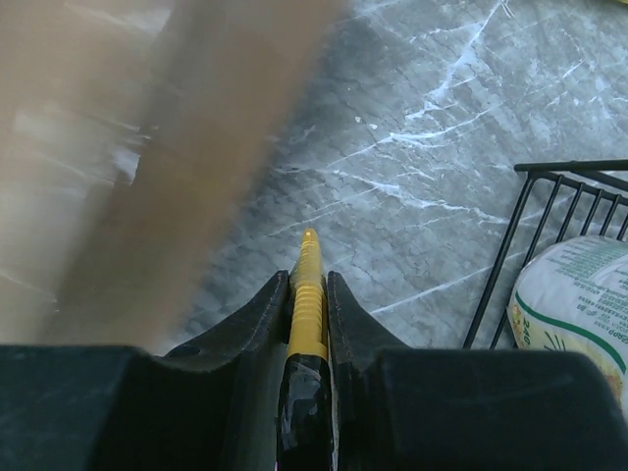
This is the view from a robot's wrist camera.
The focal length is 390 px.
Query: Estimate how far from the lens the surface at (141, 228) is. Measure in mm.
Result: 247
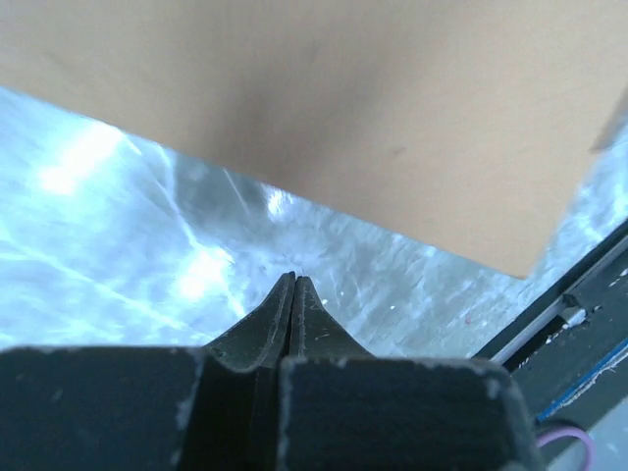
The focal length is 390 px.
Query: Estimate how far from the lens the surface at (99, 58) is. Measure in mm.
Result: 103
